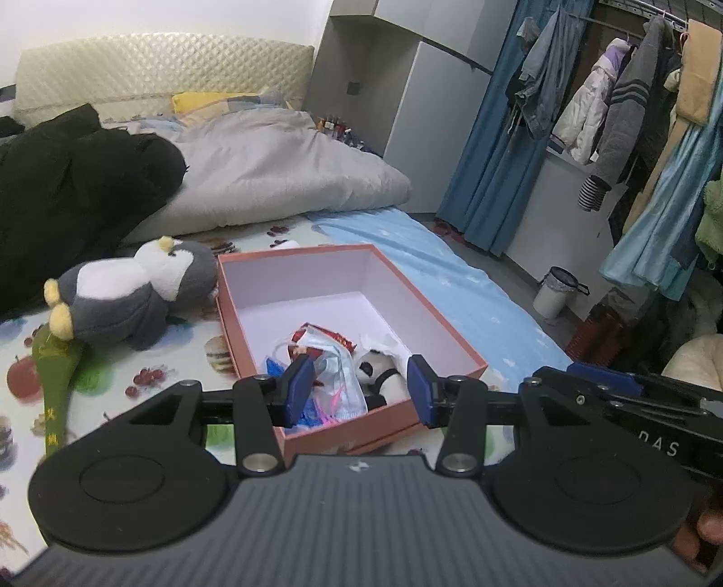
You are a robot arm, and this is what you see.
In terms of distance to the camera, between pixel <239, 121> and pixel <360, 320> the larger belongs to pixel <239, 121>.
The estimated depth of pixel <91, 195> from the camera is 48 cm.
Of pixel <576, 384> and pixel <444, 355>, the one with the larger depth is pixel <444, 355>.
The camera is separated from pixel <305, 78> by 181 cm.
Measured in 3D, the distance from pixel <444, 355> to pixel <568, 319> is 199 cm.
